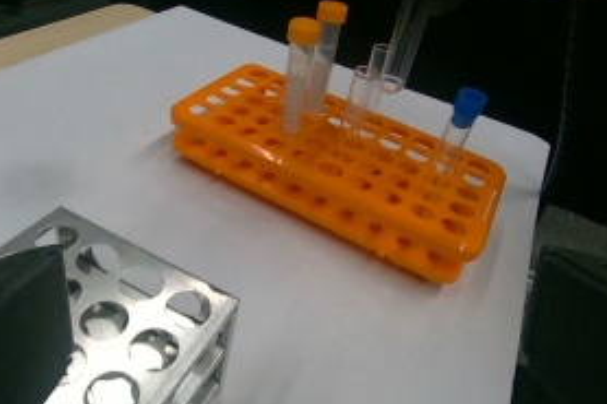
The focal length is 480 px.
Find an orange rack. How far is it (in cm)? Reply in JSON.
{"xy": [343, 175], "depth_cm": 32.9}
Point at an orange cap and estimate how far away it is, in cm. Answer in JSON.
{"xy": [302, 27], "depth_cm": 30.1}
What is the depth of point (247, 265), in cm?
31.9
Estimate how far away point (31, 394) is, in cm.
7.4
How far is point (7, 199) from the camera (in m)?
0.330
